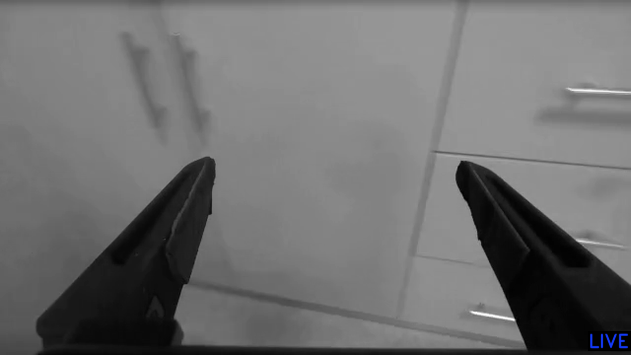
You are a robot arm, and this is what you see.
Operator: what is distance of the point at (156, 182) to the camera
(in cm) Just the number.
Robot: 56.4
